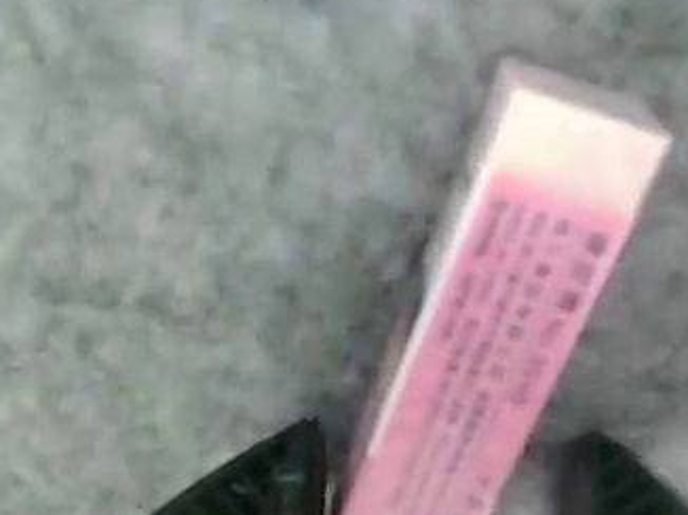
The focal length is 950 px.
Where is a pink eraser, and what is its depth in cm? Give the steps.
Position in the image: (505, 317)
Endpoints: (416, 309), (561, 366)
Span in pixels = √((561 - 416)² + (366 - 309)²) = 156 px
True span ≈ 1.7 cm
Depth = focal length · true span / span in pixels = 950 · 1.7 / 156 = 10.4 cm
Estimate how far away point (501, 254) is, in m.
0.096
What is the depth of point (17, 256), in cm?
11.3
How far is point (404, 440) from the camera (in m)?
0.108
